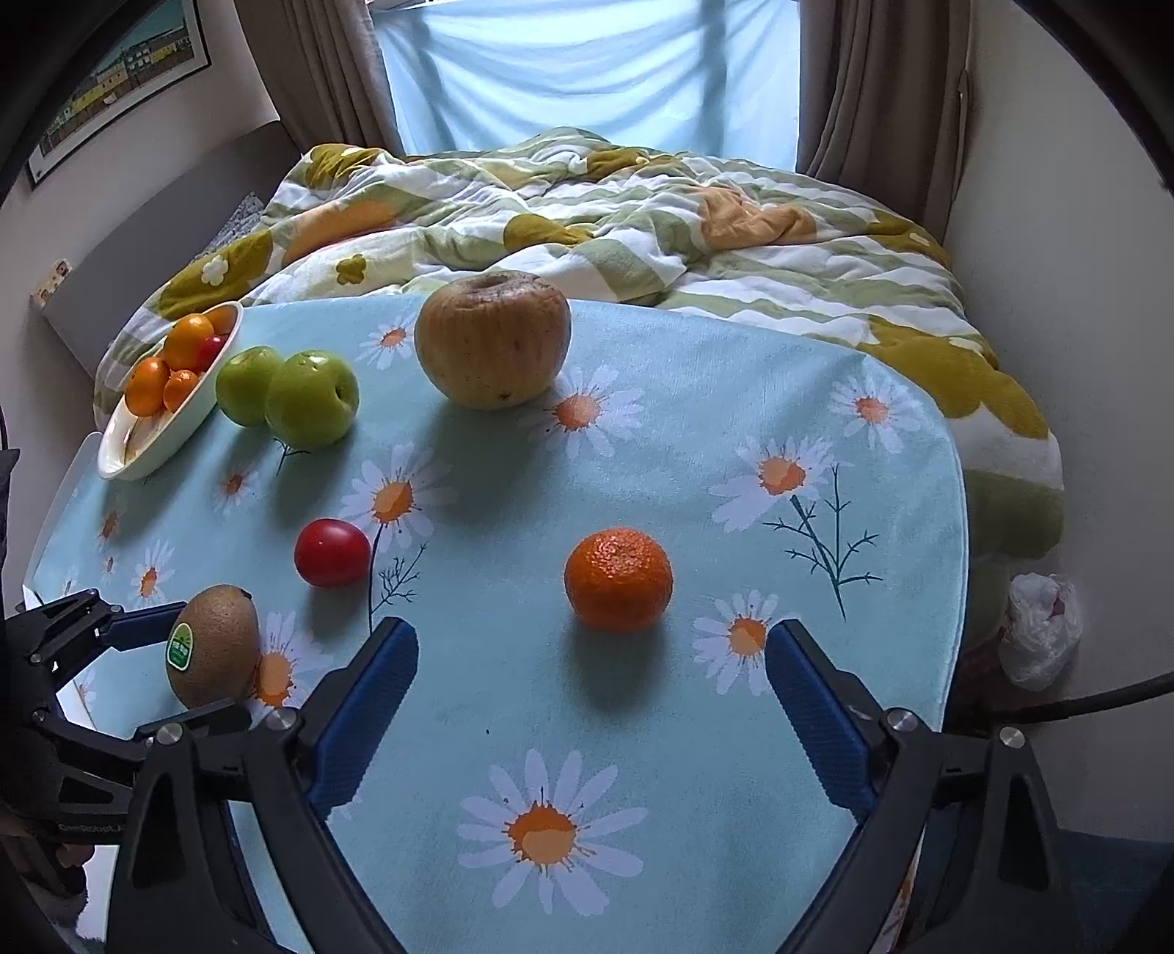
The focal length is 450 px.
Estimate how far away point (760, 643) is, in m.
0.15
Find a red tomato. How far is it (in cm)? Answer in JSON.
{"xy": [332, 551], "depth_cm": 16.0}
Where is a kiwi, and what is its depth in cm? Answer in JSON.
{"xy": [213, 647], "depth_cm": 13.3}
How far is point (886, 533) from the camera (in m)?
0.16
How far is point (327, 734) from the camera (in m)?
0.07
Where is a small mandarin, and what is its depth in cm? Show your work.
Location: (617, 577)
Opposite edges: (566, 591), (670, 568)
Size in pixels = √((670 − 566)² + (591 − 568)²) = 107 px
Physical size ≈ 3.5 cm
Depth = focal length × physical size / size in pixels = 450 × 3.5 / 107 = 14.7 cm
